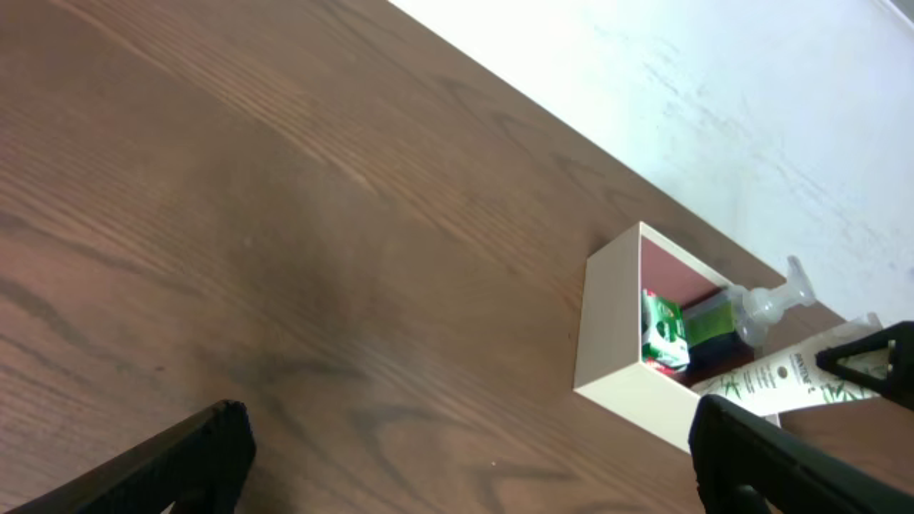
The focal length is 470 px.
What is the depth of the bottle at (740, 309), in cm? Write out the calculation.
Physical span ≈ 7.3 cm
Edges: (729, 287), (760, 346)
Apparent span = √((760 − 729)² + (346 − 287)²) = 67 px
Distance = focal length × physical span / apparent span = 470 × 7.3 / 67 = 51.2 cm
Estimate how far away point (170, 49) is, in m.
0.44
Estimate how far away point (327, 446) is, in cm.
33.8
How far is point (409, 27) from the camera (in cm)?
66.1
